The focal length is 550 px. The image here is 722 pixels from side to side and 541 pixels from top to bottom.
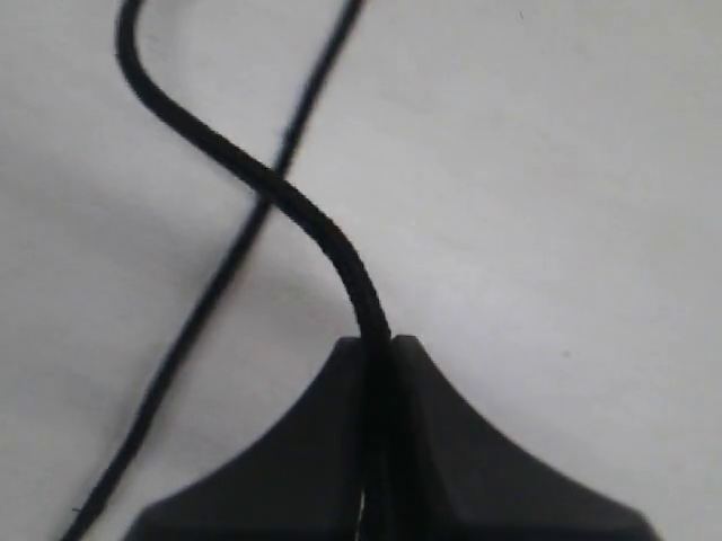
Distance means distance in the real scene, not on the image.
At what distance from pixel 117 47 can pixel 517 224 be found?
180 mm

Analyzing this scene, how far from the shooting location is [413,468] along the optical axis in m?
0.074

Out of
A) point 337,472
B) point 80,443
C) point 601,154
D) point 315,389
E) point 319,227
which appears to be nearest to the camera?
point 337,472

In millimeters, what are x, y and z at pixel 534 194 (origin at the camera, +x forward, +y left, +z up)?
(251, -78, 24)

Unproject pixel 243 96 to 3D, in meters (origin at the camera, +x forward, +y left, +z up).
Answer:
(0.228, 0.048, 0.062)

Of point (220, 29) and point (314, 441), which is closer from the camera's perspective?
point (314, 441)

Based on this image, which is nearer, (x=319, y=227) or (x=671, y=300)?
(x=319, y=227)

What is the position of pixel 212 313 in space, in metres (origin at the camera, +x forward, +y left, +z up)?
(0.225, 0.059, -0.027)

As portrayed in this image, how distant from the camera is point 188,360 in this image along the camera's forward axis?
22.4cm

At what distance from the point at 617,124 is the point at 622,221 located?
4.5 centimetres

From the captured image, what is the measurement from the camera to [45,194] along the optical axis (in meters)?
0.214

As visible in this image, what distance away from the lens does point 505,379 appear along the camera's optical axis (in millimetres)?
248

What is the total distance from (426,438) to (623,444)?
0.224 metres

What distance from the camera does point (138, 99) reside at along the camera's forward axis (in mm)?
216

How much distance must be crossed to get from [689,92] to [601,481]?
18.6cm

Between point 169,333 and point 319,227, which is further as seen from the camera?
point 169,333

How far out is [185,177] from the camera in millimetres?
223

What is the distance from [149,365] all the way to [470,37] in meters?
0.193

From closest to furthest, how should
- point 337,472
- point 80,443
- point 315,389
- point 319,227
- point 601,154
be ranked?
1. point 337,472
2. point 315,389
3. point 319,227
4. point 80,443
5. point 601,154

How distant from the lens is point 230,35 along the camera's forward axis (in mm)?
227

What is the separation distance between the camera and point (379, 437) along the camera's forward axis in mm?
113

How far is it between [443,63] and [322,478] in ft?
0.699

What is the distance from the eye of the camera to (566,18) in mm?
255
